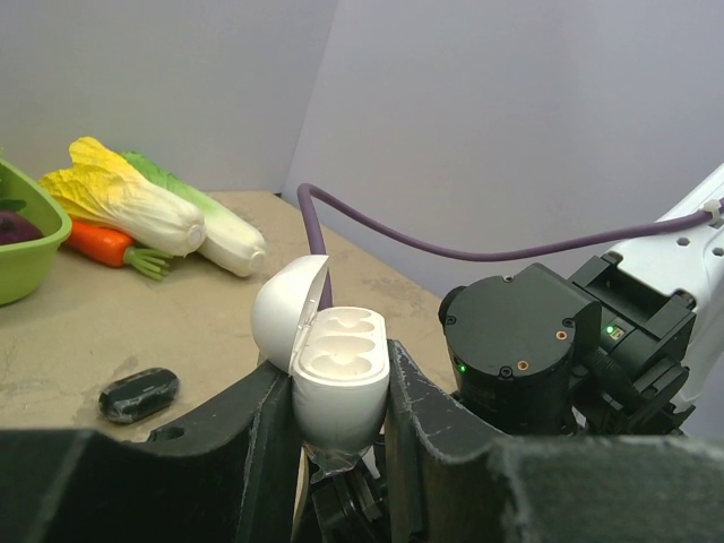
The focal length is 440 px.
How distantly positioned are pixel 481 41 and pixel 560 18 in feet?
0.419

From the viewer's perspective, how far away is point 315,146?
981mm

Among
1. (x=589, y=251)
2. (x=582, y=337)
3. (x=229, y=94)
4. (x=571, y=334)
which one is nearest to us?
(x=571, y=334)

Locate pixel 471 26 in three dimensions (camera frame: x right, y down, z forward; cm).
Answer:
(17.6, -42.9, 75.5)

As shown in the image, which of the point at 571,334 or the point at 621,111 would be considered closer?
the point at 571,334

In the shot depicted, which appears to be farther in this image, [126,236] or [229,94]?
[229,94]

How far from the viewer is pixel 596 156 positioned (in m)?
0.688

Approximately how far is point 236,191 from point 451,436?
36.44 inches

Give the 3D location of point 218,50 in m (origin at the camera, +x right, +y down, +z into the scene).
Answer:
(-0.250, -0.373, 0.726)

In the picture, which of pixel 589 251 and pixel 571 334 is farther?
pixel 589 251

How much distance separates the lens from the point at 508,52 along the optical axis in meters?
0.731

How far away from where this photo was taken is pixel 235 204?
86.6 centimetres

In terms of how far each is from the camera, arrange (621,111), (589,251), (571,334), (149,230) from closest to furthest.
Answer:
(571,334), (149,230), (621,111), (589,251)

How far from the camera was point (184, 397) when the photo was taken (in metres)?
0.410

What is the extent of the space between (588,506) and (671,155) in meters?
0.765

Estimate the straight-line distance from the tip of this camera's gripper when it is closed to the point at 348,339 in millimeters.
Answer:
31

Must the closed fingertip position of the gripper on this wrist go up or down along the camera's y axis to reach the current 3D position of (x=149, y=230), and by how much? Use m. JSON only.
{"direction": "up", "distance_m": 0.079}

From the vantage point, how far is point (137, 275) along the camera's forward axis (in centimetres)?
54.5

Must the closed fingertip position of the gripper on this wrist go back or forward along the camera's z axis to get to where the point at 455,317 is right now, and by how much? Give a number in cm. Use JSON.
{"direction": "forward", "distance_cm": 5.6}

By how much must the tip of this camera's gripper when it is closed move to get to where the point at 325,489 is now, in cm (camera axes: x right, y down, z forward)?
(-1.3, 7.6, 5.8)

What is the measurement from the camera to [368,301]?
0.714 m

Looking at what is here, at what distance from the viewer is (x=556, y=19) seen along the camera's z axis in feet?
2.247

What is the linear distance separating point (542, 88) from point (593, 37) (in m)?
0.096

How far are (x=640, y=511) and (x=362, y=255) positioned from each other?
0.843m

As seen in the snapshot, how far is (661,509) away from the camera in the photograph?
0.100ft

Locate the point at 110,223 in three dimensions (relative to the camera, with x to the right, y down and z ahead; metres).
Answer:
(-0.320, -0.064, 0.540)

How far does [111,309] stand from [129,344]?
6.2cm
